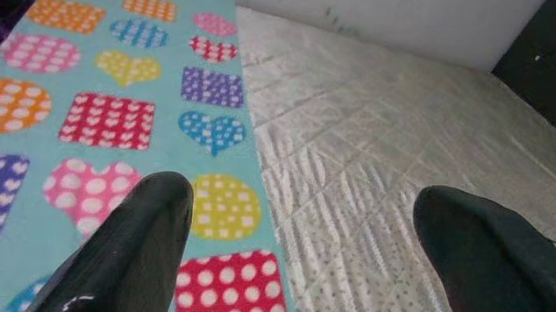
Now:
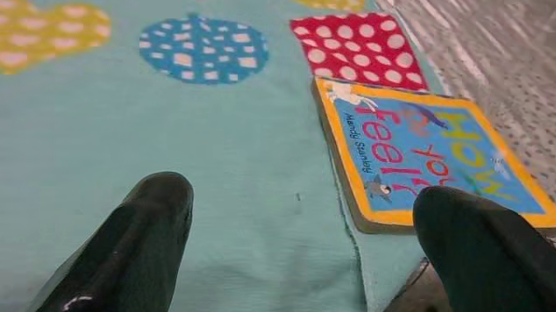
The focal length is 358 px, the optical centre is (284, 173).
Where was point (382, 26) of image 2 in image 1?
[264, 268]
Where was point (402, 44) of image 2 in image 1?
[277, 292]
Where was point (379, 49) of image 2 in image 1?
[256, 297]
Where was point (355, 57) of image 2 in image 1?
out of view
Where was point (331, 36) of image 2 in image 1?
[212, 283]
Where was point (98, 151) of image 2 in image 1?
out of view
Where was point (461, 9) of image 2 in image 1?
[357, 207]
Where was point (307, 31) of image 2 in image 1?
[188, 280]
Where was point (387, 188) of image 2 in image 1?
out of view
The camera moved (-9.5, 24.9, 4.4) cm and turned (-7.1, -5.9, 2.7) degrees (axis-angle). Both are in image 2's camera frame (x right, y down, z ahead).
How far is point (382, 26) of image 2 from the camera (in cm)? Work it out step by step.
Match in image 1: (264, 268)
Lens distortion: small
With the camera's turn undone = (264, 268) rotated by (7.1, 5.9, -2.7) degrees = (304, 222)
Shift in y = 222 − 26 = 196 px
Pixels from centre = 222 − 173 = 49 px
Depth = (focal length × move down − pixels from centre × move ahead) ÷ shift = (358 × 24.9 − 49 × 4.4) ÷ 196 = (8914.2 − 215.6) ÷ 196 = 8698.6 ÷ 196 = 44.4 cm
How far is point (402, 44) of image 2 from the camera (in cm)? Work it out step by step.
Match in image 1: (277, 292)
Lens distortion: small
With the camera's turn undone = (277, 292) rotated by (7.1, 5.9, -2.7) degrees = (318, 244)
Shift in y = 244 − 44 = 200 px
Pixels from centre = 244 − 173 = 71 px
Depth = (focal length × move down − pixels from centre × move ahead) ÷ shift = (358 × 24.9 − 71 × 4.4) ÷ 200 = (8914.2 − 312.4) ÷ 200 = 8601.8 ÷ 200 = 43.0 cm
